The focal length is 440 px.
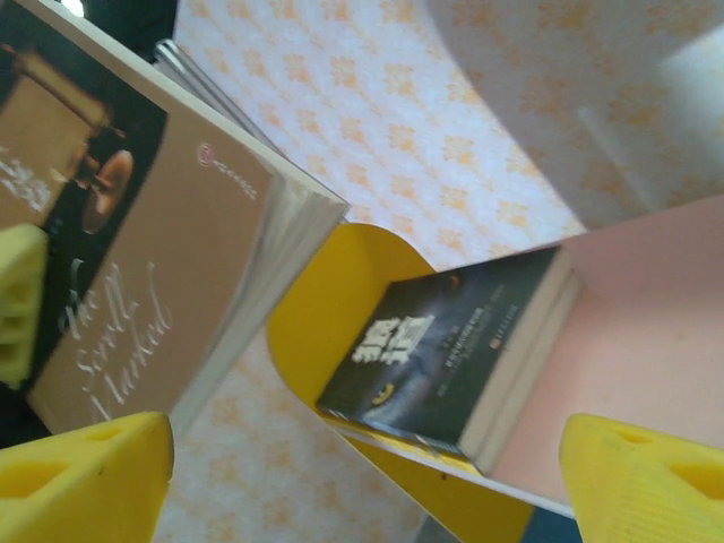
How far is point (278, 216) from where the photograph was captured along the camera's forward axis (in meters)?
0.15

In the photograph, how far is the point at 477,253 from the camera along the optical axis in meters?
0.74

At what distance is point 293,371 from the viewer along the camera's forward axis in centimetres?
40.0

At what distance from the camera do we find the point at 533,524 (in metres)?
0.48

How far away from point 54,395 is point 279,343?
222mm

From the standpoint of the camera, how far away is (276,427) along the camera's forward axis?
78.8 centimetres

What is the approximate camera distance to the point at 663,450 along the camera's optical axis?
73 millimetres

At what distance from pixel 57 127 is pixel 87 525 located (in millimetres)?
186

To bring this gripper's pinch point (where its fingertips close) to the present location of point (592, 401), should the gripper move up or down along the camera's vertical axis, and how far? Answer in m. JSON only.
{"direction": "down", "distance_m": 0.030}

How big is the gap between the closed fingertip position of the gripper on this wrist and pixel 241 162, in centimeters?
9.9

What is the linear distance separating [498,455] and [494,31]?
42.7 cm

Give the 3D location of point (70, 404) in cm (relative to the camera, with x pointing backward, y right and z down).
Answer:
(-18.0, -12.2, 5.6)

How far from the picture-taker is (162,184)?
0.16 m

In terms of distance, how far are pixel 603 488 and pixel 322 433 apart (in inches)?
31.62

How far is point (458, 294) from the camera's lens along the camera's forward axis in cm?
33.9

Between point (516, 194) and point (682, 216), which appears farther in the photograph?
point (516, 194)

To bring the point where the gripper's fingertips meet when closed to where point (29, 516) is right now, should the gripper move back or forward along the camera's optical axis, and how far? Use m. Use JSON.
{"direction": "back", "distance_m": 0.037}

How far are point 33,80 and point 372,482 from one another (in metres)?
0.84

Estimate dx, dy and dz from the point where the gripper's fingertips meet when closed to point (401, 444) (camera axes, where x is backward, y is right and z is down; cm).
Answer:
(-19.2, 2.2, 7.9)

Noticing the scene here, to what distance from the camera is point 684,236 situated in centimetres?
24.4

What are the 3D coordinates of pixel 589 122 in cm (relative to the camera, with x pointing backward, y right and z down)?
(-47.7, 24.3, -15.8)

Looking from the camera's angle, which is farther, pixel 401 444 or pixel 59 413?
pixel 401 444

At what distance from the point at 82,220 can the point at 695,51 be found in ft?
1.57

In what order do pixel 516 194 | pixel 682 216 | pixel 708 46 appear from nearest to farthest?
pixel 682 216
pixel 708 46
pixel 516 194

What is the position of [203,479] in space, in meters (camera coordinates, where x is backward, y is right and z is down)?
(-0.717, -0.267, 0.345)

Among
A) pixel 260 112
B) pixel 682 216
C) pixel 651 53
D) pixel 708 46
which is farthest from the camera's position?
pixel 260 112

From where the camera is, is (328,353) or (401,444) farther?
(328,353)
